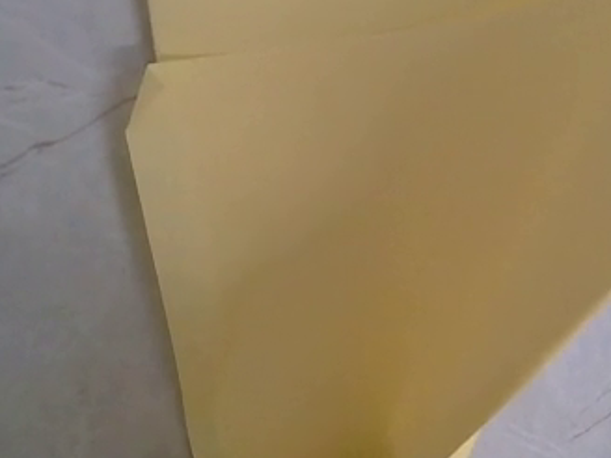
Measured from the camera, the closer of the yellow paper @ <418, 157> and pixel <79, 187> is pixel <79, 187>.
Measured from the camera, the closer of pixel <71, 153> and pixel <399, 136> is pixel <71, 153>.
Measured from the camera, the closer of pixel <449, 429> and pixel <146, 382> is pixel <146, 382>.
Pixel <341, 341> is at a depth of 4 in.
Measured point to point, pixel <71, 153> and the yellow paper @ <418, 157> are 2 in apart.
